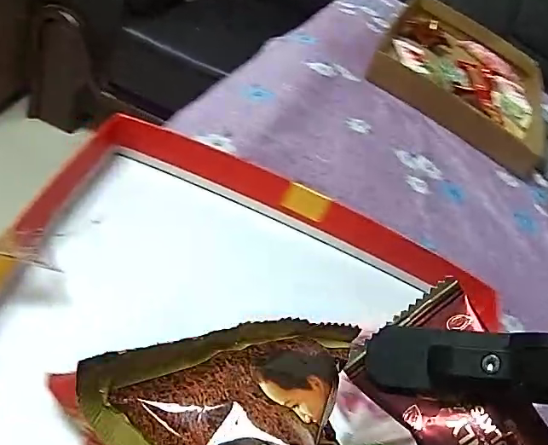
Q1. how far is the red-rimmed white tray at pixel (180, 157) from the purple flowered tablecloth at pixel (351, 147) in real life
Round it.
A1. About 16 centimeters.

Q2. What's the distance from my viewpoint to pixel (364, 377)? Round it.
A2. The camera is 15 centimeters from pixel (364, 377).

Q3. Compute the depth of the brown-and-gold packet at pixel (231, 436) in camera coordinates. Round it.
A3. Roughly 10 centimeters from the viewpoint.

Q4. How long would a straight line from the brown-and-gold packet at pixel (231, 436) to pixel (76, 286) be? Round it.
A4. They're about 17 centimeters apart.

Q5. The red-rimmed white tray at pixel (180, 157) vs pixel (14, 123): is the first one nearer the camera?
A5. Yep

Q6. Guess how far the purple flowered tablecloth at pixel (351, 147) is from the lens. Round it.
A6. Roughly 42 centimeters from the viewpoint.

